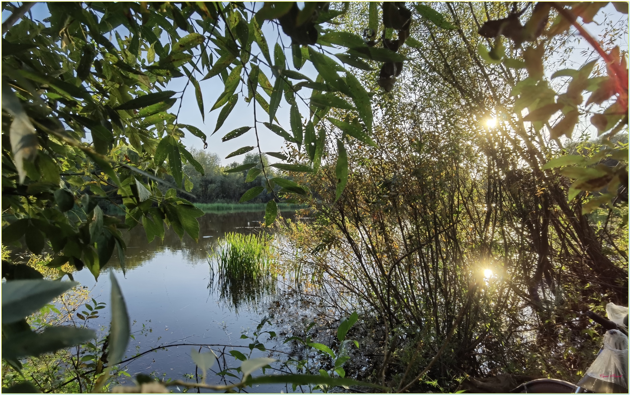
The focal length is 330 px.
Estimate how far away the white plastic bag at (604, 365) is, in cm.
146.1
